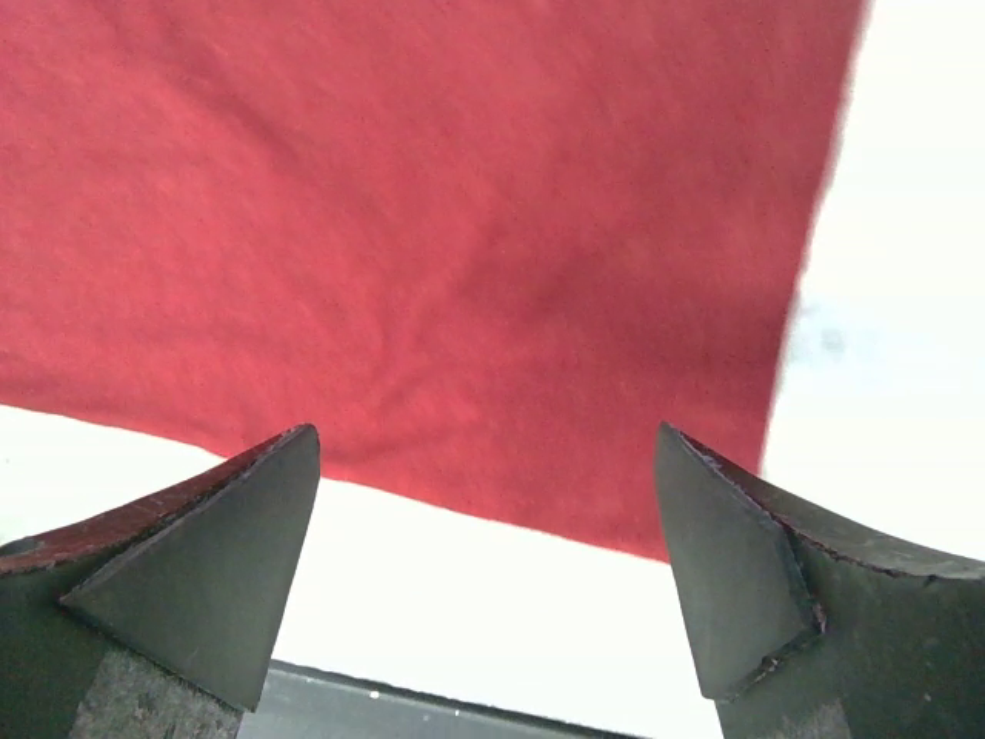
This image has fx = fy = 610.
### Is the maroon cloth located at (480, 237) positioned less than 3cm from the arm's fingertips?
no

